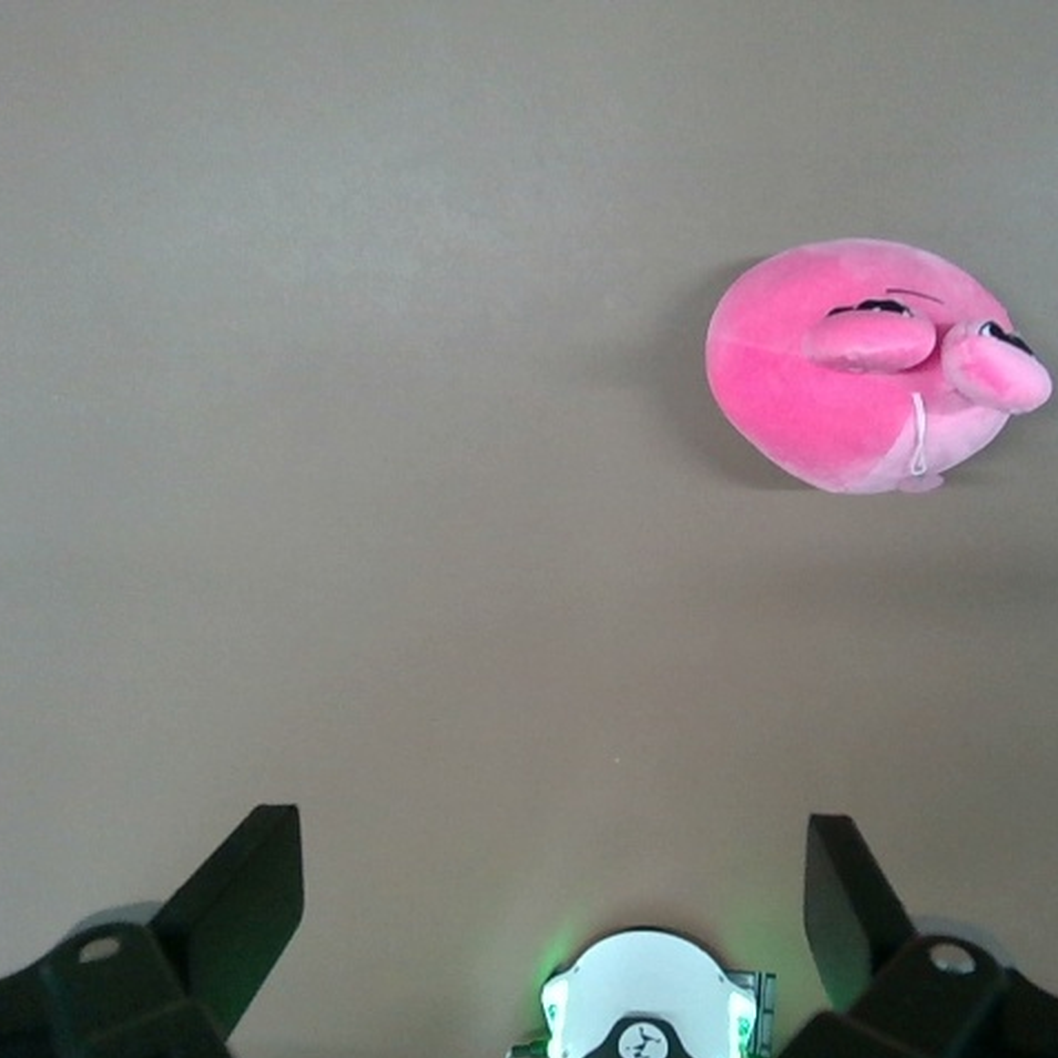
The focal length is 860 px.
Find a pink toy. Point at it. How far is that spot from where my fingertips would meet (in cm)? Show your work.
Where the fingertips would meet: at (555, 866), depth ≈ 16.4 cm
Pink toy: at (866, 364), depth ≈ 42.9 cm
Forward = object depth − fingertip depth = 42.9 − 16.4 = 26.5 cm
Right of the fingertips ≈ 13.9 cm
Down from the fingertips ≈ -15.1 cm
Straight-line distance = √(forward² + right² + down²) = √(26.5² + 13.9² + (-15.1)²) = 33.5 cm
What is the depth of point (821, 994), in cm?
72.1
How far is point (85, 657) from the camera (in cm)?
72.1
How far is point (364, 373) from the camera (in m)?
0.635
